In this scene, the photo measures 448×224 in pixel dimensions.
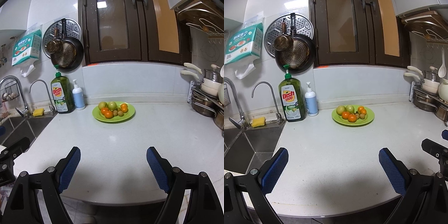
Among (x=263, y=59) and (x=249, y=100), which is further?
(x=249, y=100)

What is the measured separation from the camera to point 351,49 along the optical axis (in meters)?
0.639

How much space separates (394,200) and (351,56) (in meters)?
0.748

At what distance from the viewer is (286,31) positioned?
43.9 centimetres

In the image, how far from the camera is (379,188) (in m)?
0.219

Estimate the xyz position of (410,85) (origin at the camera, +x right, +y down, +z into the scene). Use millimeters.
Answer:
(601, -223, 718)

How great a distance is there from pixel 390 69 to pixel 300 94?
23.41 inches

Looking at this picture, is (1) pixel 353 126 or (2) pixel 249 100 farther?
(2) pixel 249 100

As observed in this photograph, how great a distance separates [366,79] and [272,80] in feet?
1.893

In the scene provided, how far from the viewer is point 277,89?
58.6 centimetres

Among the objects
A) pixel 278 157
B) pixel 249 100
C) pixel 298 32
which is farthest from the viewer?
pixel 249 100

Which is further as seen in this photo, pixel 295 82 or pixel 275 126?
pixel 275 126

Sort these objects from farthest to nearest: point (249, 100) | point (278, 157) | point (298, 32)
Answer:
1. point (249, 100)
2. point (298, 32)
3. point (278, 157)

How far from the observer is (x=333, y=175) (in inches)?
10.87

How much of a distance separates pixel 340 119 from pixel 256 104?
0.564 m

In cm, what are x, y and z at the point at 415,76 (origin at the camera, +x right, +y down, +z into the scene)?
(57.4, -26.2, 60.7)

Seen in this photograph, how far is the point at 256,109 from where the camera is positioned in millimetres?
610

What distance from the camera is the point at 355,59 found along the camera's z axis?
0.655 m

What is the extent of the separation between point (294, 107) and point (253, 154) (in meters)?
0.495

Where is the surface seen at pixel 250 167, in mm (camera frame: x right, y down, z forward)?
(-551, 350, 476)

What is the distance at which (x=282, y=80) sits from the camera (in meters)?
0.569

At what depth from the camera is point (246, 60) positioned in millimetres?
386

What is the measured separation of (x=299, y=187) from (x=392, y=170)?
0.878 feet
